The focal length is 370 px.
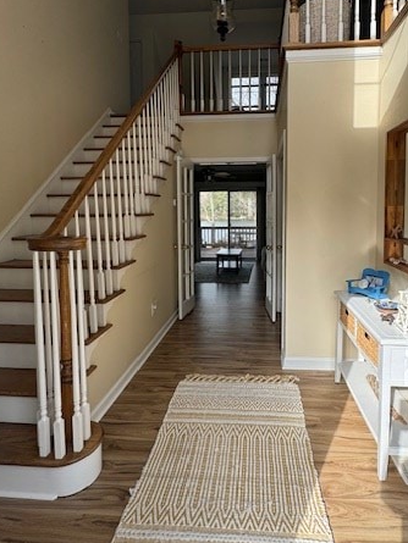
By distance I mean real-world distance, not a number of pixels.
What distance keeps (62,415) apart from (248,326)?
270 cm

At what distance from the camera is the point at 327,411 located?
8.54ft

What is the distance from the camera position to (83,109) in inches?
169

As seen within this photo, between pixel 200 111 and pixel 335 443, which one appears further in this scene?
pixel 200 111

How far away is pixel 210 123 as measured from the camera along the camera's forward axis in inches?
178

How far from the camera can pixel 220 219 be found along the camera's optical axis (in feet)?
36.5

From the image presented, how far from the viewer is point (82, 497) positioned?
2010 mm

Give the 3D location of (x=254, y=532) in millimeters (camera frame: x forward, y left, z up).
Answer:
(1737, -229, -1123)

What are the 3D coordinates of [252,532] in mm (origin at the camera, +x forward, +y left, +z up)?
(1738, -219, -1123)

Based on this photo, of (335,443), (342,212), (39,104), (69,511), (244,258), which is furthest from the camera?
(244,258)

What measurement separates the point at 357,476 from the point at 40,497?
159 centimetres

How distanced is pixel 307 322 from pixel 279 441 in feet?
3.63

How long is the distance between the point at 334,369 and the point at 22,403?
2.29 meters

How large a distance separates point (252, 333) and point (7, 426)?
100 inches

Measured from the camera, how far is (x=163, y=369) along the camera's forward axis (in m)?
3.36

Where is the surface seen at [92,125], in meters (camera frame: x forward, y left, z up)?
(4.50, 1.36, 1.80)

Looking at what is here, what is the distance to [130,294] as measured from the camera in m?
3.17

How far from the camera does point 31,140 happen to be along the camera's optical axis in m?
3.41

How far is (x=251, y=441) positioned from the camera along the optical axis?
2.32 metres

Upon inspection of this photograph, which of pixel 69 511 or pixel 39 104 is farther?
pixel 39 104

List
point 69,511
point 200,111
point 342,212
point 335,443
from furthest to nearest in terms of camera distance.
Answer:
point 200,111 → point 342,212 → point 335,443 → point 69,511

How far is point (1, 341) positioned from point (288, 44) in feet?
9.47
